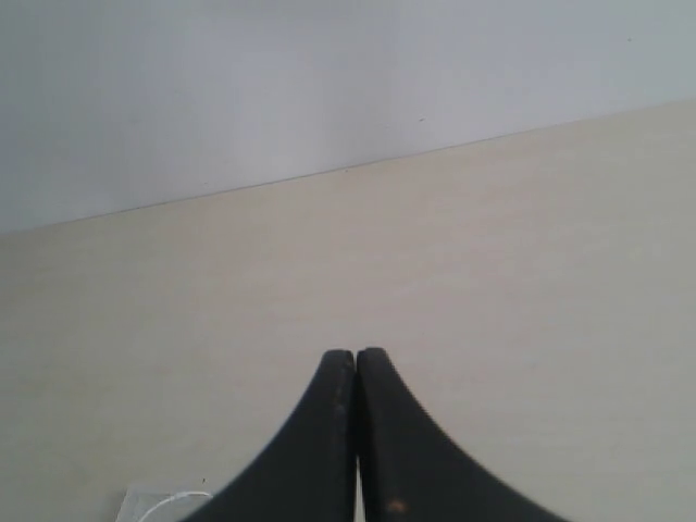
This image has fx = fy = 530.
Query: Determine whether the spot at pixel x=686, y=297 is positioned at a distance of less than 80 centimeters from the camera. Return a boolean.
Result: true
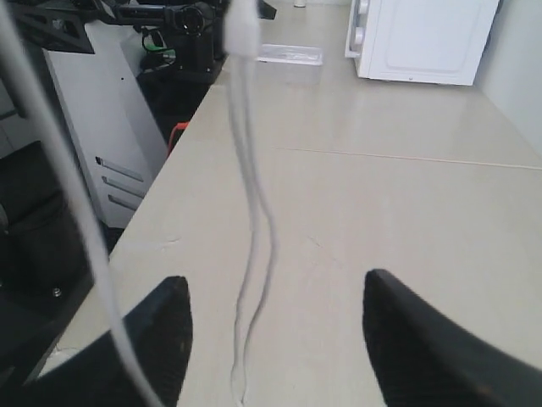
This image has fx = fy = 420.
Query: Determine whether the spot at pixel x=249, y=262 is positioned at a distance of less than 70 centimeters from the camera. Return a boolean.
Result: true
